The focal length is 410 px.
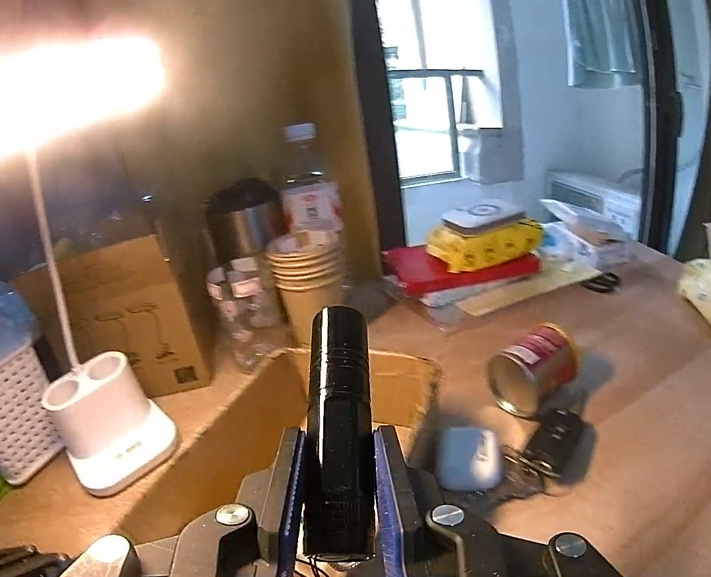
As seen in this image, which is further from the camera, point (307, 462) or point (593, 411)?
point (593, 411)

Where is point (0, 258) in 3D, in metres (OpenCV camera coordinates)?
(-0.382, -0.046, 0.316)

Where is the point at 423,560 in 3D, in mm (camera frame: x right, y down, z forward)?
(14, 53, 66)

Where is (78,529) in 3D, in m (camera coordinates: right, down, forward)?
(-0.219, 0.185, 0.222)

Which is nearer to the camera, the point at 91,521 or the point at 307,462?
the point at 307,462

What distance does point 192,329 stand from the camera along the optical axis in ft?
1.19

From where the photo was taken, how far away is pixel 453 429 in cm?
27.4

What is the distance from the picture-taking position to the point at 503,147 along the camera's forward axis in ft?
7.05

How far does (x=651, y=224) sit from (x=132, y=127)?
1188mm

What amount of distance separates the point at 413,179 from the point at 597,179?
3.751 feet

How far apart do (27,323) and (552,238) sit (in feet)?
2.10

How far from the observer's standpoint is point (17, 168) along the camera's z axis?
1.030 ft

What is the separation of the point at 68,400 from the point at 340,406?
30.9 centimetres

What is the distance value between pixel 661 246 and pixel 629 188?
1.23 metres

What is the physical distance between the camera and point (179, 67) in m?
0.37

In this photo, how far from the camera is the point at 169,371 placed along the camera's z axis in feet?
1.22

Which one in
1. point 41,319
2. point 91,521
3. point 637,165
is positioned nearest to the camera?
point 91,521

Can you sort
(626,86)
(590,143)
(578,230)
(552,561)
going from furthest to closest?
1. (590,143)
2. (626,86)
3. (578,230)
4. (552,561)

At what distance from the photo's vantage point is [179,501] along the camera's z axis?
0.20m

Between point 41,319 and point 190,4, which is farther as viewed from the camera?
point 190,4

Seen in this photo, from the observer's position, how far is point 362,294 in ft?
1.72

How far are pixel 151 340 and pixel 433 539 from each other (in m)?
0.35

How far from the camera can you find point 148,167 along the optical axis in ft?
1.29
